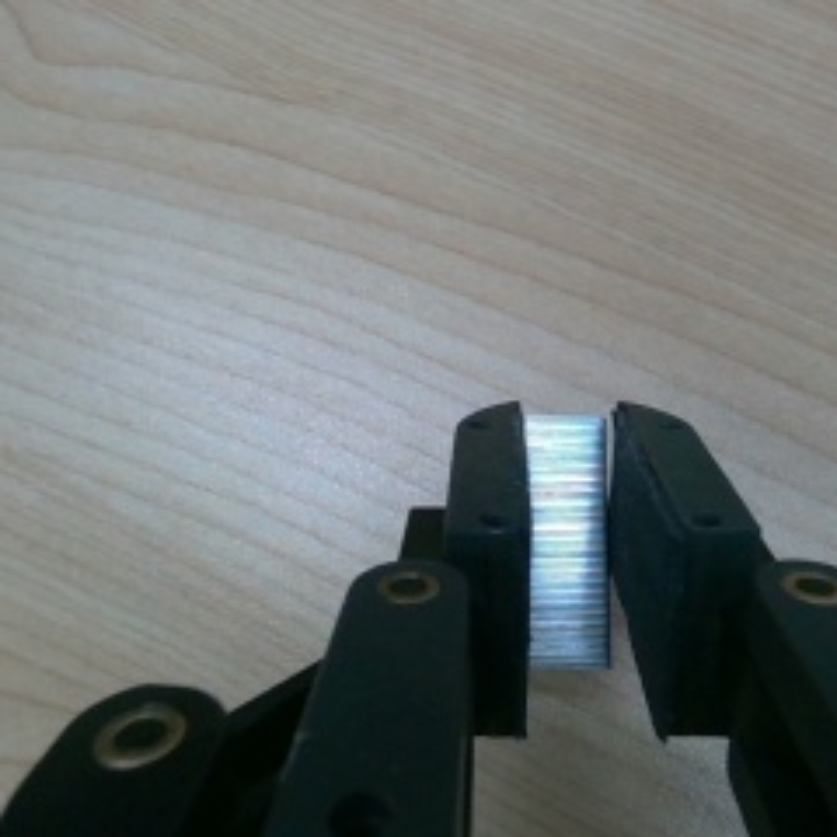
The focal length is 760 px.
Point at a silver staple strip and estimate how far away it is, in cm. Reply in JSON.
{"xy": [563, 437], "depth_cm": 10.5}
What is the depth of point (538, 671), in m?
0.104
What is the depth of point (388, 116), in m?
0.153
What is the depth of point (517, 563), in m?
0.077
